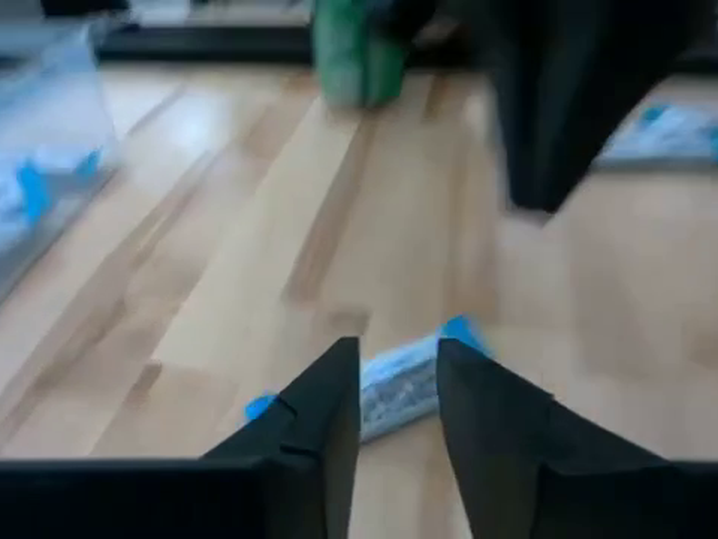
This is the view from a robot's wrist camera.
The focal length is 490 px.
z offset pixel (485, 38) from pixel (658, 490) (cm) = 12
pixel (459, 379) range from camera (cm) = 9
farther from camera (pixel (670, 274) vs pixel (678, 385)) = pixel (670, 274)
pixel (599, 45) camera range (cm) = 14
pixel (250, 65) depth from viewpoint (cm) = 45
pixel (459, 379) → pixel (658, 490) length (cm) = 5
